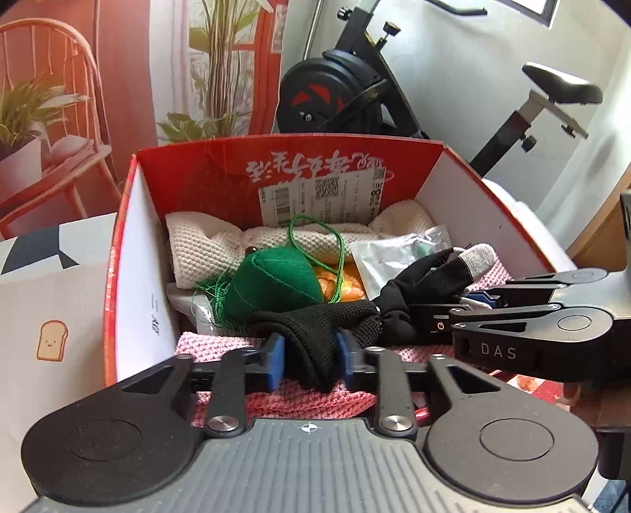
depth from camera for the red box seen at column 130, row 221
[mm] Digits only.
159
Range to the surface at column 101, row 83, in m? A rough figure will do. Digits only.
0.37
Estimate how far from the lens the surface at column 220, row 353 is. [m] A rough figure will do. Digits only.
0.15
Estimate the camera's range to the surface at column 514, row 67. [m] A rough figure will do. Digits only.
0.64
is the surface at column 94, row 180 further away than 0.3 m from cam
Yes
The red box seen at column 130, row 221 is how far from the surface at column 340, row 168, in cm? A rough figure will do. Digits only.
19
